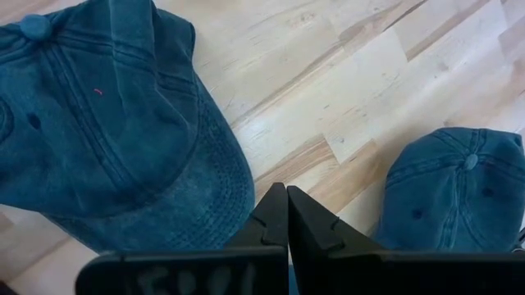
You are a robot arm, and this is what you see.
Which horizontal direction in the image must a gripper holding the blue cap seen at (123, 161) go to deliver it to the top button seen at (35, 24), right or left? Format: JSON
Answer:
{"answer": "left"}
Is the gripper's horizontal pixel coordinate larger or smaller than the top button seen at (35, 24)'s, when x is measured from the right edge of the camera image? Format: JSON
Answer:
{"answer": "smaller"}
After a top-bottom mirror of this image, would the blue cap seen at (123, 161) sit in the right or left half? Format: JSON
Answer:
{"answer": "left"}
If the robot must leave behind whichever item appears nearer the bottom of the photo, which of the blue cap seen at (123, 161) or the top button seen at (35, 24) does it take? Format: JSON
Answer:
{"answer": "the top button"}
